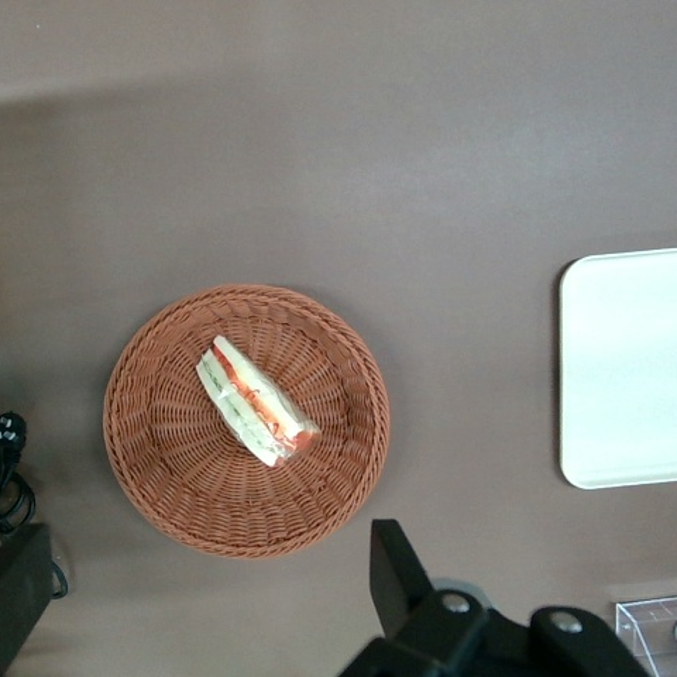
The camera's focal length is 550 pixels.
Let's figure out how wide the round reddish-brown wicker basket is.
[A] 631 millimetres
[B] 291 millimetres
[B]
